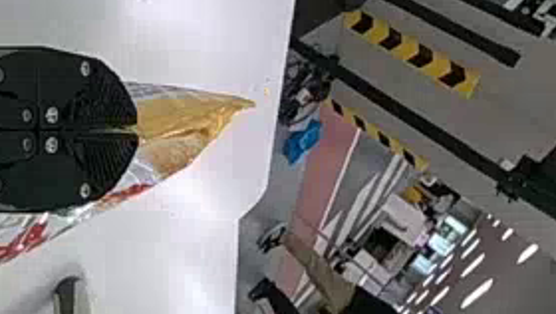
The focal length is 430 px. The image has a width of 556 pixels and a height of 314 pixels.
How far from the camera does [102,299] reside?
22.89 inches

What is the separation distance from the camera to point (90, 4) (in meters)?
0.291

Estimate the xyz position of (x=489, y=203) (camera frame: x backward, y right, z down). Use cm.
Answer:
(-242.7, 117.7, 25.7)

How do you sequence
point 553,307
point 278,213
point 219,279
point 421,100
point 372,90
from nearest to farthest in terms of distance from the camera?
point 219,279 → point 372,90 → point 421,100 → point 278,213 → point 553,307

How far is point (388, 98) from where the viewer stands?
1.538m

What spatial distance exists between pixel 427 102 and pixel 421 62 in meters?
0.238

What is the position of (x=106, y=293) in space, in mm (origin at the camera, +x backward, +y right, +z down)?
(-577, -227, 180)

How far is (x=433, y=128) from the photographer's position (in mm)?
1479

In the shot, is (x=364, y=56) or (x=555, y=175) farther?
(x=364, y=56)

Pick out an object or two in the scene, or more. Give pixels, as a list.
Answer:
- bag (185, 132)

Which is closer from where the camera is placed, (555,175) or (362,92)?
(555,175)

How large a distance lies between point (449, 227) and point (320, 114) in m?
9.582

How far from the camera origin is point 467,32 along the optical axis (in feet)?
6.524

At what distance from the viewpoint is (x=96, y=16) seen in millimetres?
301

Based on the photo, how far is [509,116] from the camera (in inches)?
82.17

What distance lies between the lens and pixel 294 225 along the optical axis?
4480 mm

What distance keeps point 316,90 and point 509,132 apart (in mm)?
1057

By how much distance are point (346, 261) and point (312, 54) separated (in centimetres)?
690.5
